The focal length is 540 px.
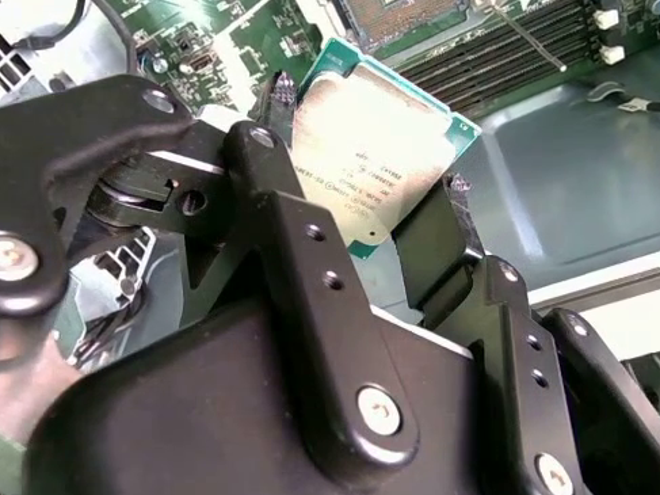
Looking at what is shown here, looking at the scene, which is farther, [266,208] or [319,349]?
[266,208]

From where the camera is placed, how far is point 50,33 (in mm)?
301

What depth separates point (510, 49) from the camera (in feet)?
0.96

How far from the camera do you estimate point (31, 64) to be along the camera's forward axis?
30.8 cm

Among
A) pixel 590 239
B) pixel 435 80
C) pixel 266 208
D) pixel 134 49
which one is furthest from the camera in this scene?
pixel 435 80

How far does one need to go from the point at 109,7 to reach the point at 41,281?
0.26m

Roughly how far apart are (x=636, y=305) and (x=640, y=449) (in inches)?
5.05

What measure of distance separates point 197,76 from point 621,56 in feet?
0.75

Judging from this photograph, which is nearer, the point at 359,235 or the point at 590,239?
the point at 359,235

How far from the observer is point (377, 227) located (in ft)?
0.53

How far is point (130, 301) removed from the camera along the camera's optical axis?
32.3 centimetres

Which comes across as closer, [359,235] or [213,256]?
[213,256]

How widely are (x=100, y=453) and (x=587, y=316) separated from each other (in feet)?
0.67

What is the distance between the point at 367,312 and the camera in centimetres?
8.3

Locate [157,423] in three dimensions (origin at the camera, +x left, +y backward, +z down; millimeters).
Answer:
(20, -60, 20)

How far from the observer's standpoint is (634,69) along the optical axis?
0.946ft

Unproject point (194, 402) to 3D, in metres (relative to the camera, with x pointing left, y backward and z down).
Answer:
(0.017, -0.065, 0.019)

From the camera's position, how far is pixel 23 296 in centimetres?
6.1

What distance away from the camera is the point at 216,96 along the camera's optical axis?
316 millimetres

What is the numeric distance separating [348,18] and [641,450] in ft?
0.81

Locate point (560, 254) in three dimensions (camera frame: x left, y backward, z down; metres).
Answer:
(-0.098, -0.230, 0.003)

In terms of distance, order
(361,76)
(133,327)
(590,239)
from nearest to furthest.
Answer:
1. (361,76)
2. (590,239)
3. (133,327)
